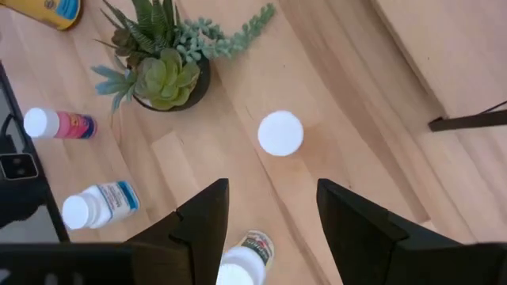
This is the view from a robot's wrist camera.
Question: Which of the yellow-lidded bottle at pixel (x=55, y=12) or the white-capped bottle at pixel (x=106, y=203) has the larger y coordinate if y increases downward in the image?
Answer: The white-capped bottle.

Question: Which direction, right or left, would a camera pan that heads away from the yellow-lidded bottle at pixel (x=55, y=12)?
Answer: Right.

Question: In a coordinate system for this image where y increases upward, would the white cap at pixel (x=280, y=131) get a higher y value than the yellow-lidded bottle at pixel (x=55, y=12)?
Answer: No.

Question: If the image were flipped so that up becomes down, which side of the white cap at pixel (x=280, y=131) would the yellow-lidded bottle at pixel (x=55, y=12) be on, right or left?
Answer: Left.

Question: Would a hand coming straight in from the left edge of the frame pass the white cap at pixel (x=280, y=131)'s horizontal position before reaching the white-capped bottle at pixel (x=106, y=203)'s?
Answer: No.

